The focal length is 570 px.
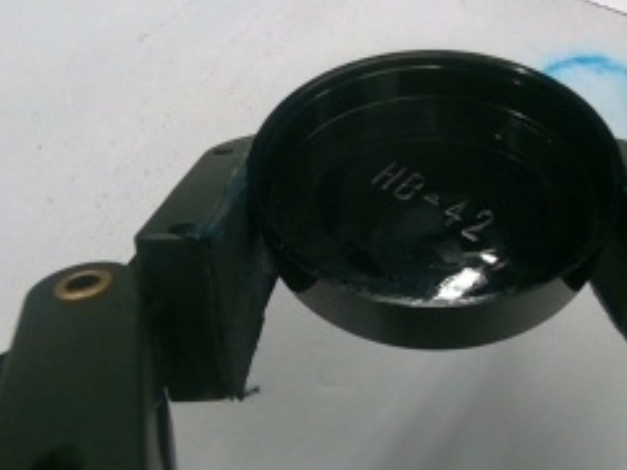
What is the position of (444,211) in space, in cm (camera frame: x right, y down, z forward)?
(2.4, -0.4, 10.0)

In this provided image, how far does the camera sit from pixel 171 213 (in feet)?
0.273

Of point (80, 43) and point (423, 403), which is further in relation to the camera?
point (80, 43)

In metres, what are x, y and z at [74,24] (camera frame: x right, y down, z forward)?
(-0.092, -0.082, 0.233)

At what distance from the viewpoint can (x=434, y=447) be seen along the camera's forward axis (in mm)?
131

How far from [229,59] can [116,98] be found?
4.1 centimetres

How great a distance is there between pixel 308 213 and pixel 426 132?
0.030 metres

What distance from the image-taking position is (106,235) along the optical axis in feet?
0.583

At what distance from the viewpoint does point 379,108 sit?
0.115 meters

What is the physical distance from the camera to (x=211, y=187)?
3.55 inches

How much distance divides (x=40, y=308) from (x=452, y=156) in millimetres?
73

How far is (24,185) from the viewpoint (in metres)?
0.193

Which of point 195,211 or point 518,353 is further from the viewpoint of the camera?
point 518,353

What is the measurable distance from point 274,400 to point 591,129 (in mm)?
96

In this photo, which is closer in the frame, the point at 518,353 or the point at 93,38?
the point at 518,353

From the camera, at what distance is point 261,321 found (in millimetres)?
98

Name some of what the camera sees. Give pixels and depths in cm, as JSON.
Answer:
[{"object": "round black cap", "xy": [431, 221], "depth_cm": 9.9}]

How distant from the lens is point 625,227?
85 mm
